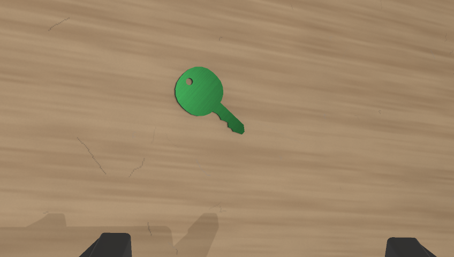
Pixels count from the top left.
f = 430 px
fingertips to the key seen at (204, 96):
12.8 cm
